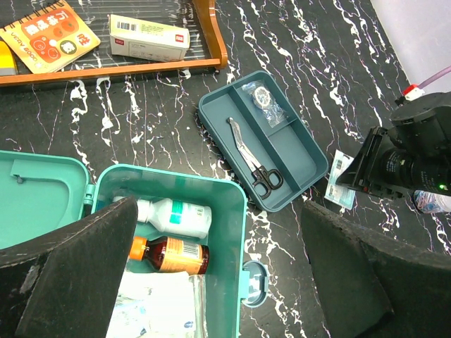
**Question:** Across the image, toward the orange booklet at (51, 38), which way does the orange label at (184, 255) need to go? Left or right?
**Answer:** left

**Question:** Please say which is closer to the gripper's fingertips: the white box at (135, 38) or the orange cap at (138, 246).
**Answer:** orange cap

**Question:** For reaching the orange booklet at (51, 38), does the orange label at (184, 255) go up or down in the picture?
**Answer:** up

